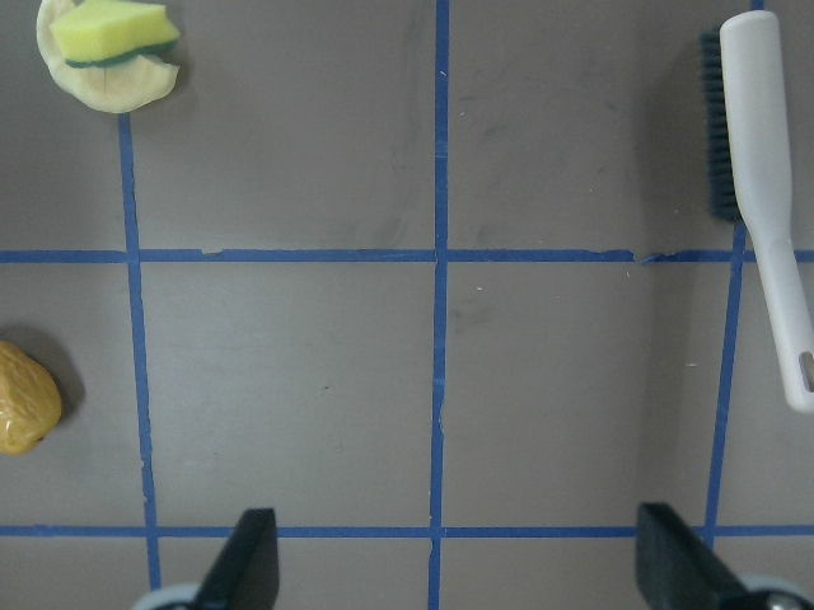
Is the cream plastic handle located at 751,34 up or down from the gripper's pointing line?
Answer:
The gripper should go up.
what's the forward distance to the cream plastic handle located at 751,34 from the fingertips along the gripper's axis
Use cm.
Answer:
Around 25.2 cm forward.
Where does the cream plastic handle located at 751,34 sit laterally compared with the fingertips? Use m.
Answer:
I'd say 0.216 m to the right.
